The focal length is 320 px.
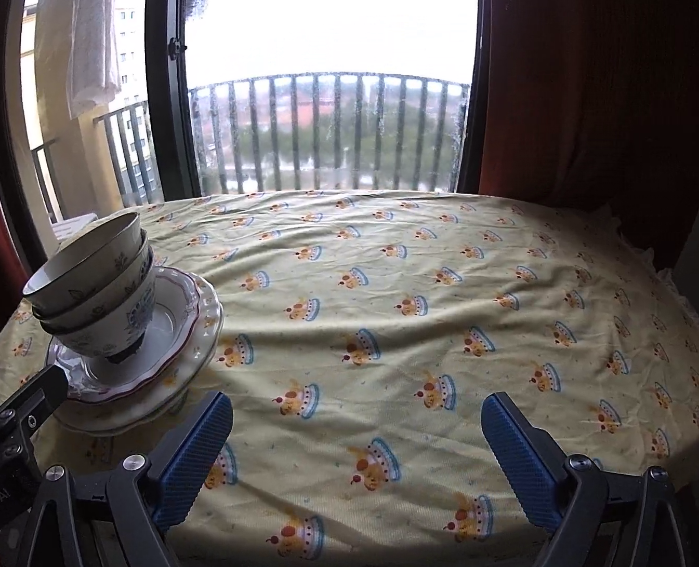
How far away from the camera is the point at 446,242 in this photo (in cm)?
47.3

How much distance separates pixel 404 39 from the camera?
1.982 feet

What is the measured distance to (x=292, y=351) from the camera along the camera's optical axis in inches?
11.51

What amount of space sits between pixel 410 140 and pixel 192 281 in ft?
2.23

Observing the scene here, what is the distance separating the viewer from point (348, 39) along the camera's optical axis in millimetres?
605

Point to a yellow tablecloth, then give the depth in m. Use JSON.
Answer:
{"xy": [411, 314], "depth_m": 0.337}

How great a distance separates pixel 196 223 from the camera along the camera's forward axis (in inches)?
20.24

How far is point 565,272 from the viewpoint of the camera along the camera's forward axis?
0.41 m

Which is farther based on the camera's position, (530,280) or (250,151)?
(250,151)

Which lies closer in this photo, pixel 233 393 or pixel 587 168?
pixel 233 393

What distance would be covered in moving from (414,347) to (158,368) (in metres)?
0.23

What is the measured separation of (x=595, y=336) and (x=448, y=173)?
0.63 m

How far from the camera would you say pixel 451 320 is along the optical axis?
0.32 m

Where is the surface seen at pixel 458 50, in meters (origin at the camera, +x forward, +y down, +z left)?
(0.608, -0.588, -0.264)

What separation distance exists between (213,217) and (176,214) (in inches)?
3.85

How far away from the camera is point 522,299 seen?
1.171ft

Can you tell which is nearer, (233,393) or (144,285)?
(144,285)

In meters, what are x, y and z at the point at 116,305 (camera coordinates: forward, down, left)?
(0.191, 0.012, 0.173)
